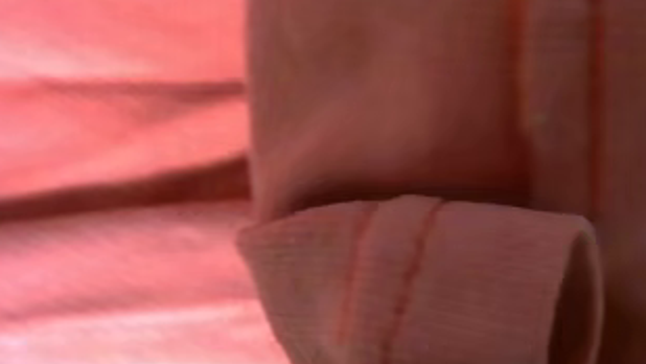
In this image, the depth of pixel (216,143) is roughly 12.6cm.
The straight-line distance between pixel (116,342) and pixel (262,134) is 6.4cm.
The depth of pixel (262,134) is 11.3cm.
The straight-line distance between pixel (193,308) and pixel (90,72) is 4.9cm.
